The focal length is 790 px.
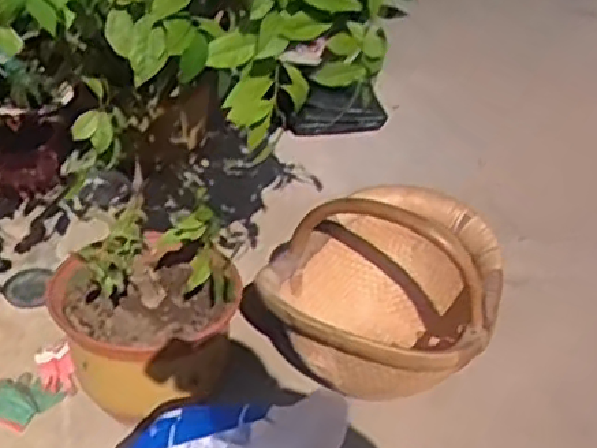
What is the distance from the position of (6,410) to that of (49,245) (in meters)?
0.653

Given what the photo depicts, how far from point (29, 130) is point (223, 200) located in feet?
1.983

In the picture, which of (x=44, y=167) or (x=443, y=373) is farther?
(x=44, y=167)

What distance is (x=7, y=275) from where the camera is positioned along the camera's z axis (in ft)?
6.692

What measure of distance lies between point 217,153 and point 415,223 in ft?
3.464

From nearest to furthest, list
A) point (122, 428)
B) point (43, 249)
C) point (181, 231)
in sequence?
point (181, 231) → point (122, 428) → point (43, 249)

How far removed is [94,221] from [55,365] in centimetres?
54.8

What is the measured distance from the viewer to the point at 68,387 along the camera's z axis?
5.514 ft

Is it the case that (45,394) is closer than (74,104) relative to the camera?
Yes

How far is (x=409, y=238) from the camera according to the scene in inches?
72.48

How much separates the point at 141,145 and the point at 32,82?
1.225ft

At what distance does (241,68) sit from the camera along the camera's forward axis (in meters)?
0.970

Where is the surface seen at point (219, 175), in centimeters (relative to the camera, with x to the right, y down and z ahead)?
(-24.7, -15.1, 246.3)

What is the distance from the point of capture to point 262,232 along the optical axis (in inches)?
95.68

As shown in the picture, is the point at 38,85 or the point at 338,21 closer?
the point at 338,21

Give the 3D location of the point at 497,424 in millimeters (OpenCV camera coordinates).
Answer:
(440, 441, 1743)

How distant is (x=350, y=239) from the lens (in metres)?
1.902

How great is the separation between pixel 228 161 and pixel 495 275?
104.6 centimetres

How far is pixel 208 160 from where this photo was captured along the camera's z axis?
248.4cm

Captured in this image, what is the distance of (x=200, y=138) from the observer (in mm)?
2415

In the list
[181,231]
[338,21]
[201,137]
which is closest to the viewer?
[338,21]

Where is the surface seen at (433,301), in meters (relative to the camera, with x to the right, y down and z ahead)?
(0.331, 0.189, 1.937)

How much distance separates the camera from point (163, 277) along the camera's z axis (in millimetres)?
1700
